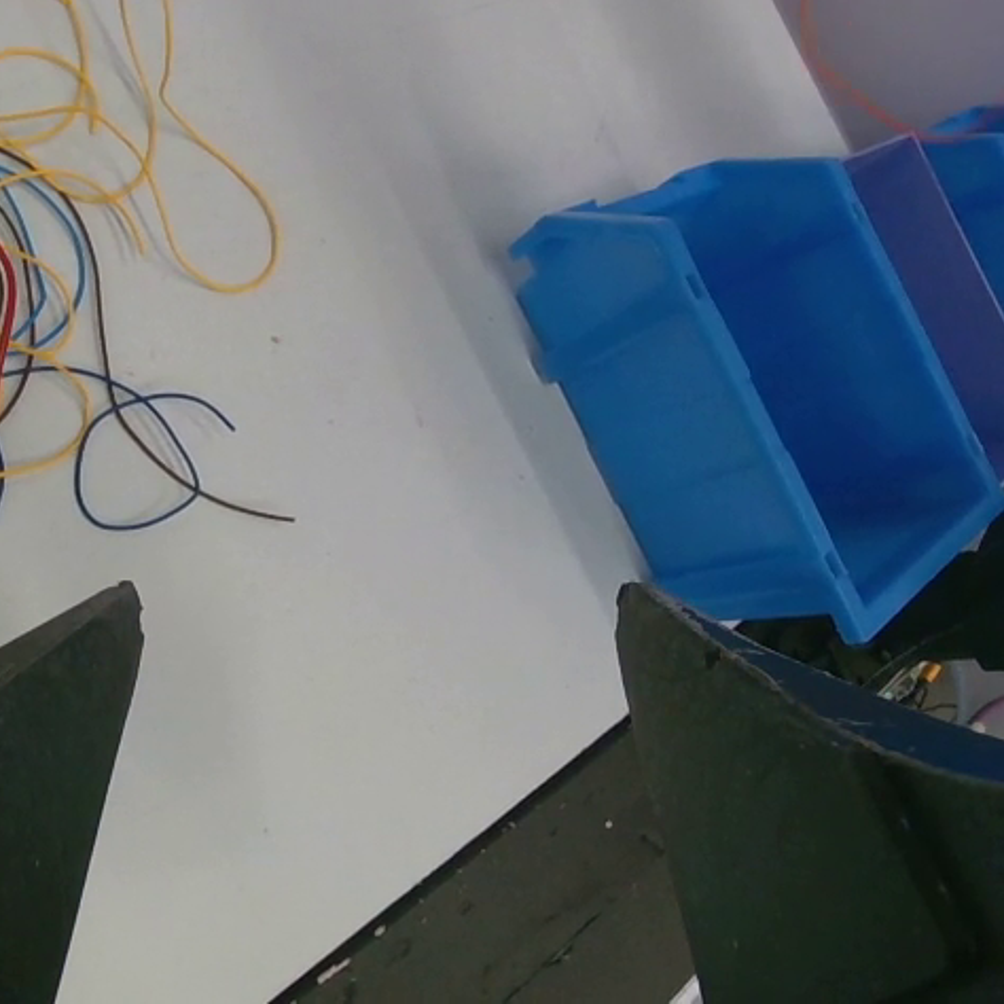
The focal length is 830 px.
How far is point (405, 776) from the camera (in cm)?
37.0
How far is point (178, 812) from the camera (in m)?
0.33
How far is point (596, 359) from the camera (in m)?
0.41
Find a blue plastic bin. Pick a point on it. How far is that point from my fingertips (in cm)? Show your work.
Where the fingertips would meet: at (373, 600), depth ≈ 14.9 cm
Blue plastic bin: at (708, 422), depth ≈ 37.8 cm
Forward = object depth − fingertip depth = 37.8 − 14.9 = 22.9 cm
Right of the fingertips ≈ 15.1 cm
Down from the fingertips ≈ -5.4 cm
Distance = √(forward² + right² + down²) = √(22.9² + 15.1² + (-5.4)²) = 28.0 cm
